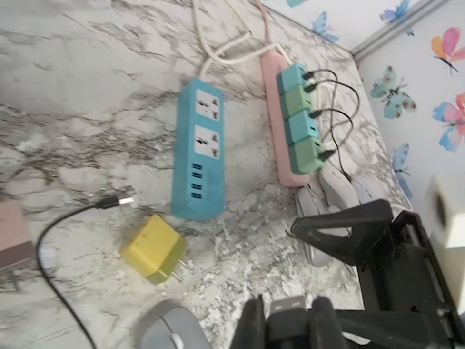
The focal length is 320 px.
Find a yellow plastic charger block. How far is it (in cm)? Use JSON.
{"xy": [155, 250], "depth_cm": 29.3}
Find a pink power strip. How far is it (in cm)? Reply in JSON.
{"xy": [275, 63], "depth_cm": 56.5}
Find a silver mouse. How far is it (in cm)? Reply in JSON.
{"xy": [174, 347], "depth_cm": 27.7}
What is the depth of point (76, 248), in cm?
27.2
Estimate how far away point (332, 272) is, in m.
0.50
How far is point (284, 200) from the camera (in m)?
0.48
